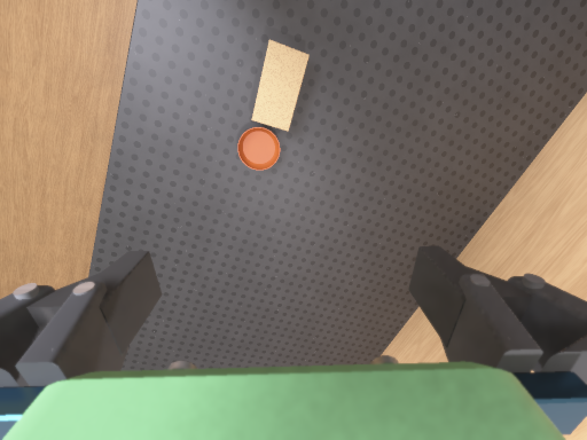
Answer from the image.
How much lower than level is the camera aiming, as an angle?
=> 64 degrees.
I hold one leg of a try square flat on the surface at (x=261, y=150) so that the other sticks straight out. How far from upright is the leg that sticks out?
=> 0 degrees.
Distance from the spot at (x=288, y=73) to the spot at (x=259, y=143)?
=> 0.11 m.
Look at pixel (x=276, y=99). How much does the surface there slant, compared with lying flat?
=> 0 degrees.
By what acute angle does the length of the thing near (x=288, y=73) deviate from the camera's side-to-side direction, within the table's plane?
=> 73 degrees.
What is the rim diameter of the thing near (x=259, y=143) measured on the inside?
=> 0.06 m.
